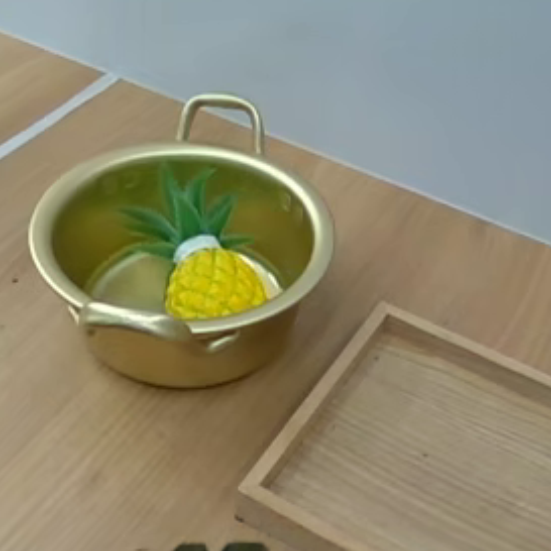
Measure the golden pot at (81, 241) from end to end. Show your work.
Actual size ≈ 15.9 cm
Opposite edges: (122, 149), (266, 362)
Size in pixels = sqrt((266 - 122)^2 + (362 - 149)^2) = 257 px
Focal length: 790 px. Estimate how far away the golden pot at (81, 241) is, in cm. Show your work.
Distance from the camera = focal length * actual size / size in pixels = 790 * 15.9 / 257 = 48.9 cm
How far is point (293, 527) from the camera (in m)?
0.37
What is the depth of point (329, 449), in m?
0.41
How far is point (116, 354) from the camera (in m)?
0.42
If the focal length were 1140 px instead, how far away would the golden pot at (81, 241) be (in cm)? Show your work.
Distance from the camera = focal length * actual size / size in pixels = 1140 * 15.9 / 257 = 70.5 cm
